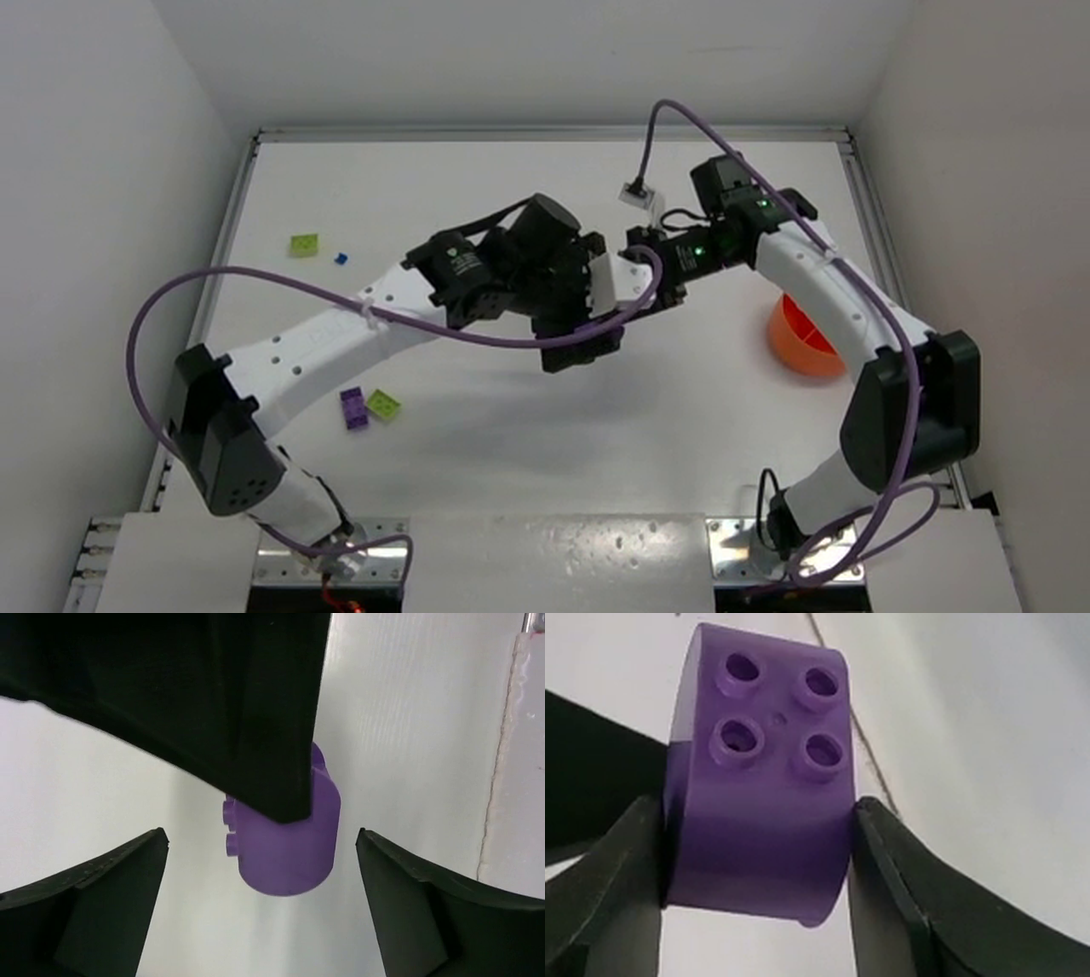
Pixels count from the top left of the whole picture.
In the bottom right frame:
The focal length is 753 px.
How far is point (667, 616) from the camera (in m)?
0.604
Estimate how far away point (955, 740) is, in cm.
38.4
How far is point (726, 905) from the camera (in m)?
0.140
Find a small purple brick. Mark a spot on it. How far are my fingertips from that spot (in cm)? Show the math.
Where the fingertips would meet: pixel (757, 813), depth: about 14.9 cm
Small purple brick: pixel (759, 781), depth: about 13.3 cm
Ahead = object depth - fingertip depth = 13.3 - 14.9 = -1.6 cm
Right of the fingertips: about 0.0 cm
Down from the fingertips: about -0.8 cm
Straight-line distance = sqrt(ahead^2 + right^2 + down^2) = sqrt((-1.6)^2 + 0.0^2 + (-0.8)^2) = 1.8 cm
